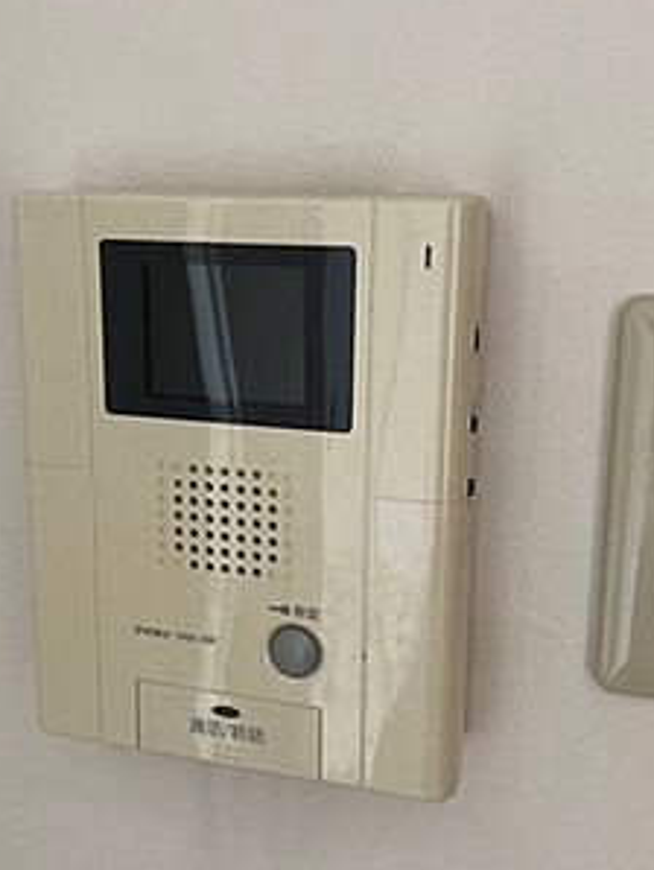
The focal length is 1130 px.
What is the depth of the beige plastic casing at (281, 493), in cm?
35.3
